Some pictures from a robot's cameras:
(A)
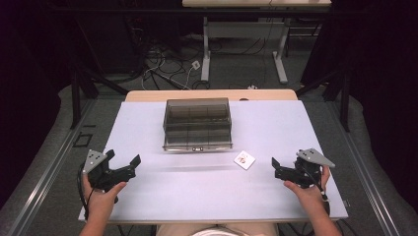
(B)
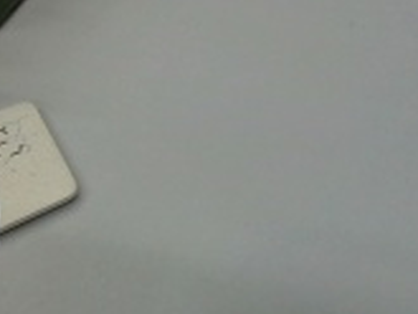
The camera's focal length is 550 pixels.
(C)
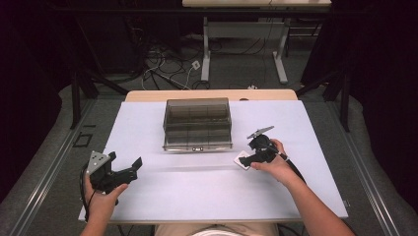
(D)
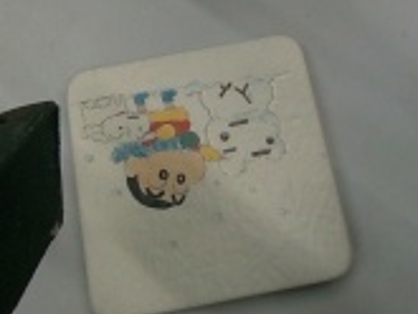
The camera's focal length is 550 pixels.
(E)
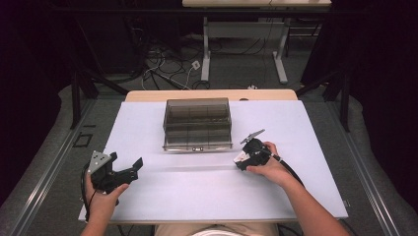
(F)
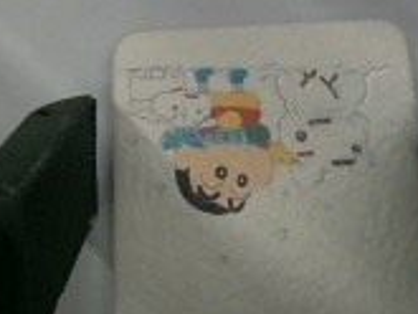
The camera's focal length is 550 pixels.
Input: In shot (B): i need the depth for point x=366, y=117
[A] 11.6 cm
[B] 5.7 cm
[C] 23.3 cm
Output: C
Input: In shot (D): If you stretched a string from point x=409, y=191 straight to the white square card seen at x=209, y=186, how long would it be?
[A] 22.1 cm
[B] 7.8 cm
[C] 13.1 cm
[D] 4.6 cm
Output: D
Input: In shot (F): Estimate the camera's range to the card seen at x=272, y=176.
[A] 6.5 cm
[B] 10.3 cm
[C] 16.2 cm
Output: B
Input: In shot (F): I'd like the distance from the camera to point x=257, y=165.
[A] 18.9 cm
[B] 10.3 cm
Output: B
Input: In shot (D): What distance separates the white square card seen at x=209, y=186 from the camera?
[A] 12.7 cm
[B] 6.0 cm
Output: A
